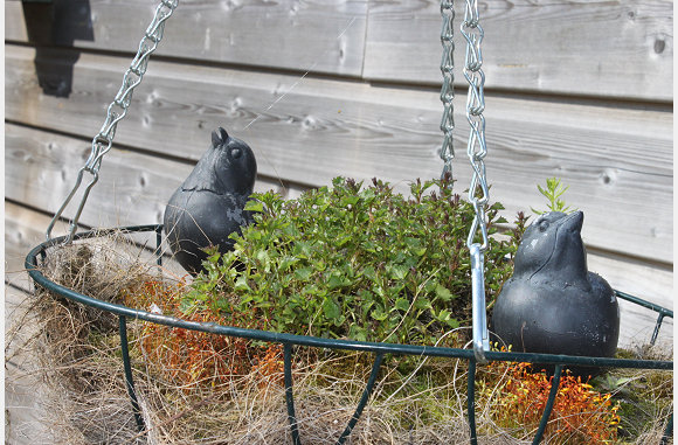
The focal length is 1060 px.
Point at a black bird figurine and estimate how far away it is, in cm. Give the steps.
Position in the image: (557, 294)
Edges: (539, 217), (574, 373)
Span in the image = √((574 - 539)² + (373 - 217)²) = 160 px
Real span ≈ 9.6 cm
Depth = focal length · real span / span in the image = 1060 · 9.6 / 160 = 63.6 cm
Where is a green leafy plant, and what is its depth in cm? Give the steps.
Position in the image: (352, 264)
Edges: (193, 283), (513, 250)
Span in the image = √((513 - 193)² + (283 - 250)²) = 322 px
Real span ≈ 20.9 cm
Depth = focal length · real span / span in the image = 1060 · 20.9 / 322 = 68.8 cm
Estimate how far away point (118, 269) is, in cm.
73.3
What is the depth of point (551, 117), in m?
0.953
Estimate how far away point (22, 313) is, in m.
0.688
